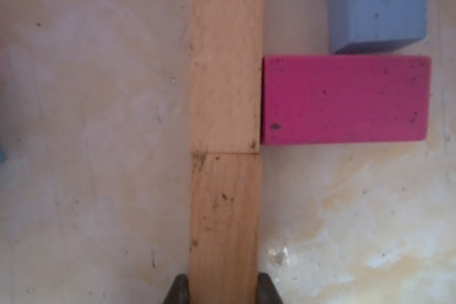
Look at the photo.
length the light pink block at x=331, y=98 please 61 millimeters
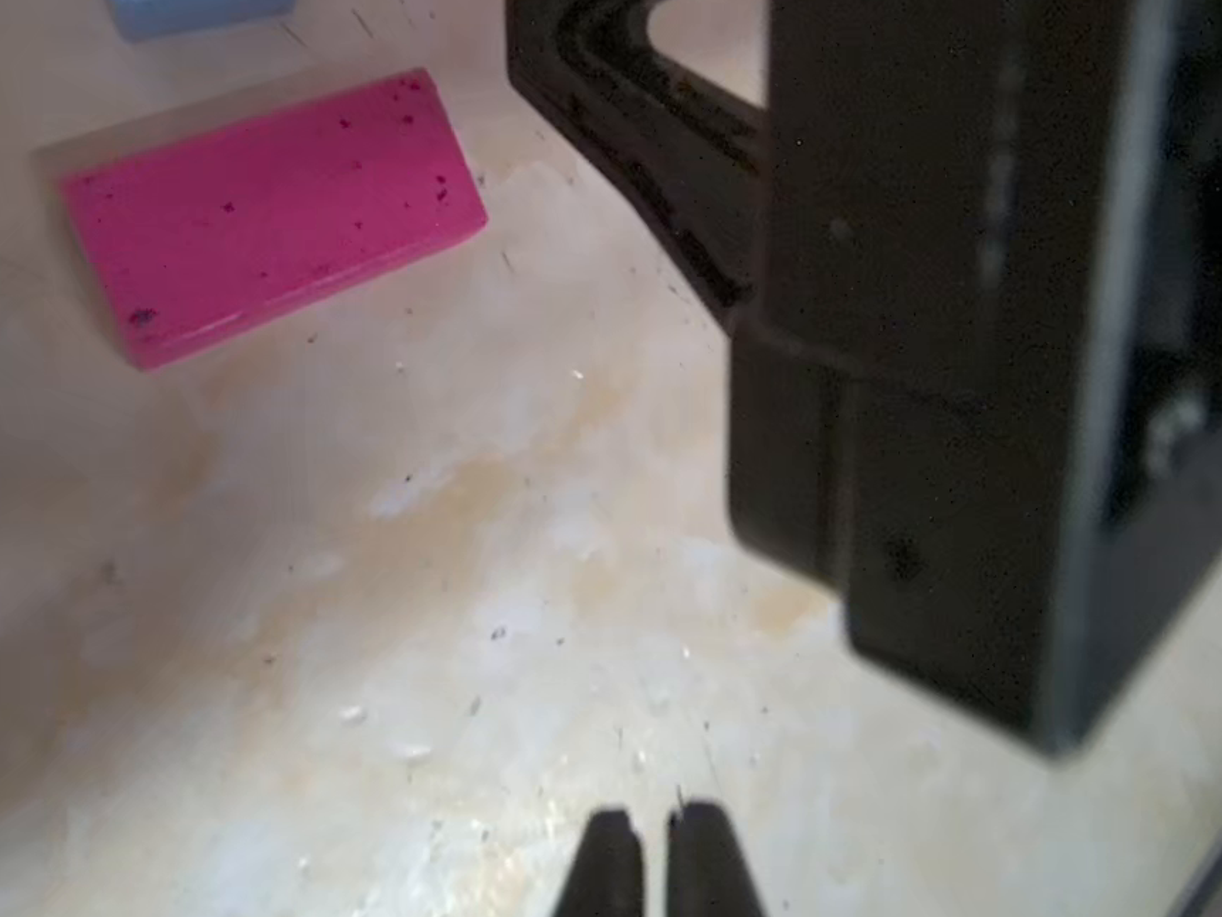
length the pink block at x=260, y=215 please 59 millimeters
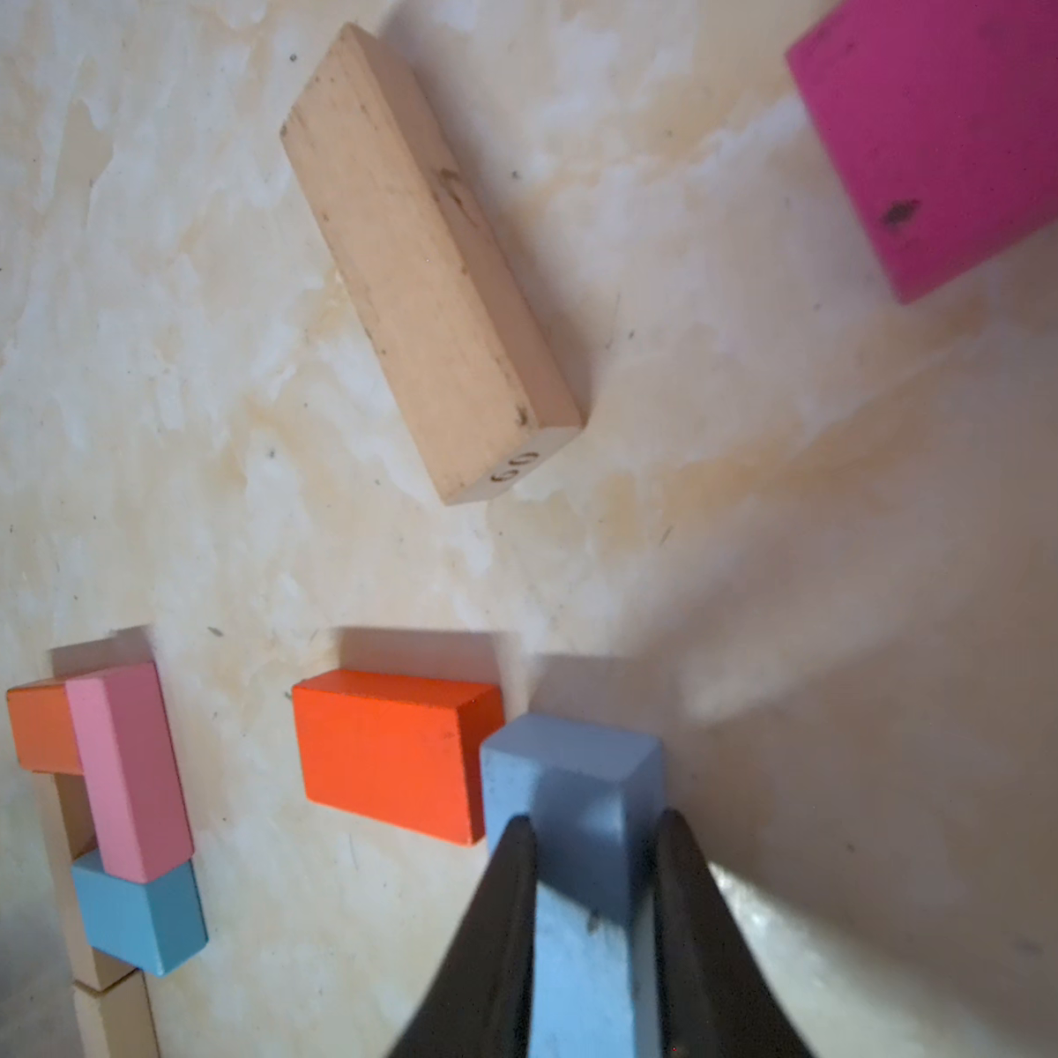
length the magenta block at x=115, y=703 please 61 millimeters
